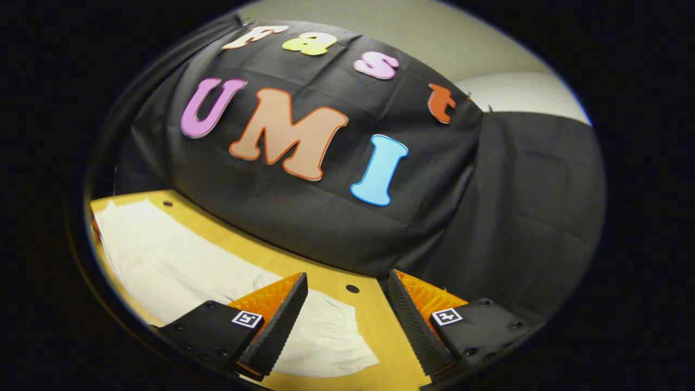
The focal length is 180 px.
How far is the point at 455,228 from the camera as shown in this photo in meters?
0.741

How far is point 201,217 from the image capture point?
536mm

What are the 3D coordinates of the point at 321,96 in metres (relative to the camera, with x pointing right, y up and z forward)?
(-0.100, 0.433, 0.530)

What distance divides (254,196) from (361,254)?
1.678 feet

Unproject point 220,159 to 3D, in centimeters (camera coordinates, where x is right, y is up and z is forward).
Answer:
(-48.8, 17.2, 51.2)

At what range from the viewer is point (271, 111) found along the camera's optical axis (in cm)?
50.2

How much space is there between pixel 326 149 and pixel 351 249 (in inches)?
17.79

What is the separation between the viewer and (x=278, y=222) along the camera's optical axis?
1.967ft

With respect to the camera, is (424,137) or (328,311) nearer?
(328,311)

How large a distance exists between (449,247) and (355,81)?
3.147 ft

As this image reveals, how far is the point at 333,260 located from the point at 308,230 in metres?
0.197

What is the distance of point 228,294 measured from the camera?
0.961 ft

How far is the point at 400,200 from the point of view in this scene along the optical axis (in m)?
0.686

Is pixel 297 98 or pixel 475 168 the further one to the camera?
pixel 475 168

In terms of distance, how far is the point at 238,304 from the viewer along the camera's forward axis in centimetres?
7.6

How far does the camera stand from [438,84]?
0.649 metres

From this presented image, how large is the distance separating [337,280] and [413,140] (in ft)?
2.351

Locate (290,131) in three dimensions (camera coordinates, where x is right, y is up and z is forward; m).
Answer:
(-0.201, 0.272, 0.539)

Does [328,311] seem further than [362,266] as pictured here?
No

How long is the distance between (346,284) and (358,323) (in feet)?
0.726

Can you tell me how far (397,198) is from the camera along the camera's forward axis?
2.239ft
